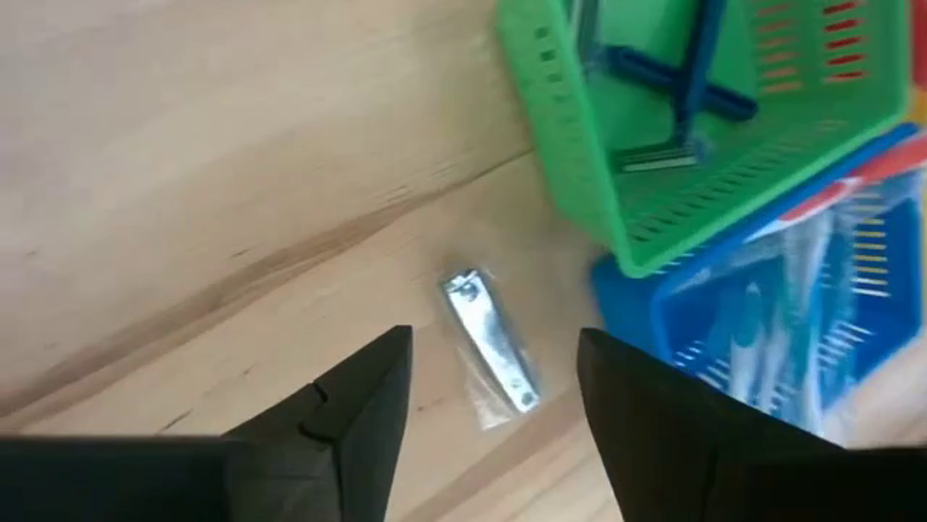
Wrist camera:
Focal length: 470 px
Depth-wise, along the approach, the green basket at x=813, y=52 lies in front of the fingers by 12.9 cm.
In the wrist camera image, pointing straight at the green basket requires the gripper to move up.
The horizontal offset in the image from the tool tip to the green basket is 14.5 cm to the right.
